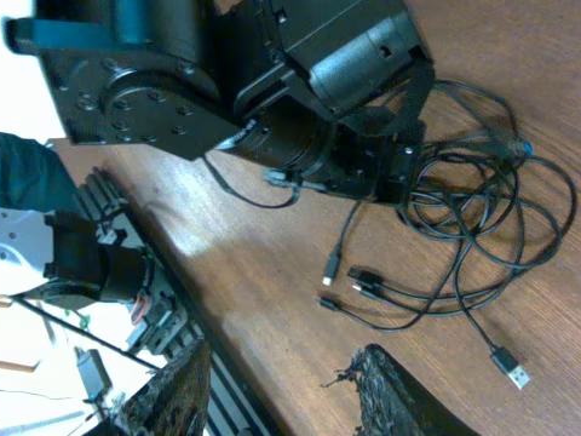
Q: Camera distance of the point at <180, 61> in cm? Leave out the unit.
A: 14.4
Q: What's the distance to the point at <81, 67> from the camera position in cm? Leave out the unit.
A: 13.4
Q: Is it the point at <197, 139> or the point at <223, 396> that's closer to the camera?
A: point at <197, 139>
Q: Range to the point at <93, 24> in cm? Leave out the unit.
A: 13.7
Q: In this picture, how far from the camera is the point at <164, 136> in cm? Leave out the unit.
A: 16.5
